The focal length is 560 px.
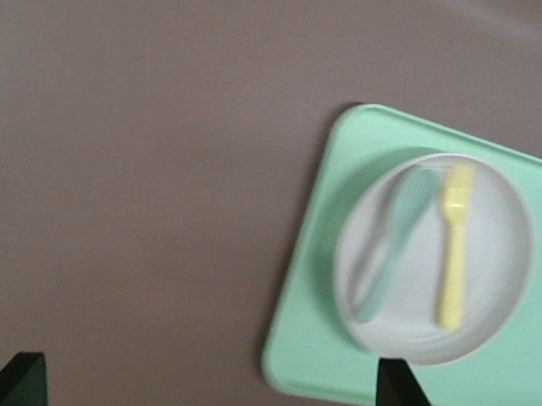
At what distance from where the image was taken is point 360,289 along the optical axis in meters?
0.510

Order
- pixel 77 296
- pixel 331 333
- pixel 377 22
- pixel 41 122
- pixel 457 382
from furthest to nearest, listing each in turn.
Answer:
1. pixel 457 382
2. pixel 331 333
3. pixel 377 22
4. pixel 77 296
5. pixel 41 122

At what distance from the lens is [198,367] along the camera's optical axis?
1.594 feet

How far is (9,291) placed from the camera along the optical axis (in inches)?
16.86

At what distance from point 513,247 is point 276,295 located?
0.238m

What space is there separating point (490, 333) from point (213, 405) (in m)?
0.271

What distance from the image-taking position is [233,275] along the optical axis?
479 millimetres

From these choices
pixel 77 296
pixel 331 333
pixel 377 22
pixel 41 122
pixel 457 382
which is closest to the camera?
pixel 41 122

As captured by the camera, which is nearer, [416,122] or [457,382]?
[416,122]

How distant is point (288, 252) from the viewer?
1.608 ft

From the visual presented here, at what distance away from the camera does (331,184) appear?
1.599 ft

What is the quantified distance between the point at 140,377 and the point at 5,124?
233 millimetres

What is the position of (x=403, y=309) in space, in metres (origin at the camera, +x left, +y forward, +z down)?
(-0.122, 0.528, 0.098)

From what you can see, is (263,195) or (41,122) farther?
(263,195)

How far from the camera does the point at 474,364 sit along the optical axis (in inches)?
22.39

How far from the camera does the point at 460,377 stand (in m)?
0.566

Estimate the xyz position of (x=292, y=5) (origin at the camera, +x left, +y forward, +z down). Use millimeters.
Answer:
(-18, 451, -162)

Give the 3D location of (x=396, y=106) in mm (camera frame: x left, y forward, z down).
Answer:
(-110, 494, -85)

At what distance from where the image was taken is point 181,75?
1.431 ft

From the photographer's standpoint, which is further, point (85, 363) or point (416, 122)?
point (416, 122)

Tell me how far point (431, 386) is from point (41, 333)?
36.5cm

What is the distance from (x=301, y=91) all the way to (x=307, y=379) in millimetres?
257

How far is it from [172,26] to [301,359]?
30.7cm
